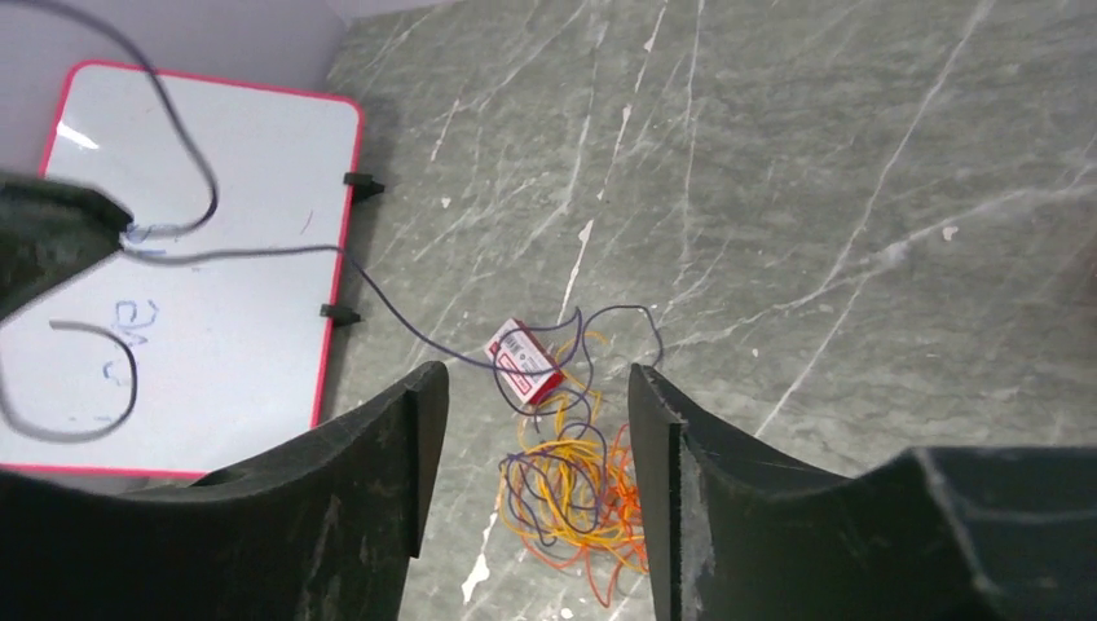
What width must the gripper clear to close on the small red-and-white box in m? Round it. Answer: about 0.04 m
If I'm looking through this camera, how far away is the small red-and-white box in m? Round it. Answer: about 0.47 m
